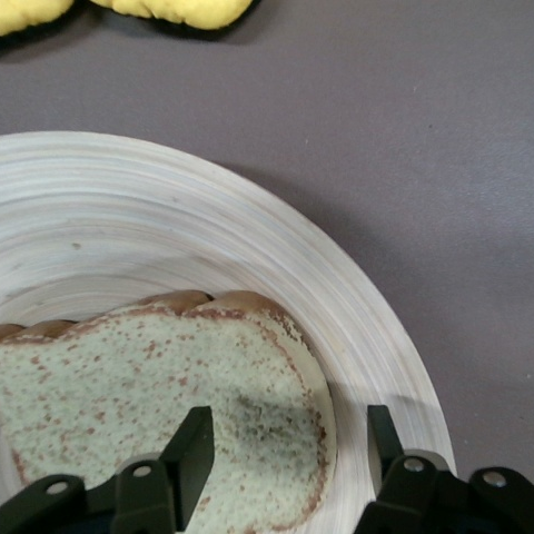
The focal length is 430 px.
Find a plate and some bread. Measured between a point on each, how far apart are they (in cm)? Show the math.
Plate: at (81, 225), depth ≈ 17.3 cm
Bread: at (94, 394), depth ≈ 17.5 cm
Gap in the image plane ≈ 6.9 cm
Depth gap = 17.5 - 17.3 = 0.2 cm
Total distance = sqrt(gap in the image plane^2 + depth gap^2) = sqrt(6.9^2 + 0.2^2) = 6.9 cm
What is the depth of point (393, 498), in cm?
9.6
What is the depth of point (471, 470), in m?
0.203
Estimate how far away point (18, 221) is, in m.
0.170
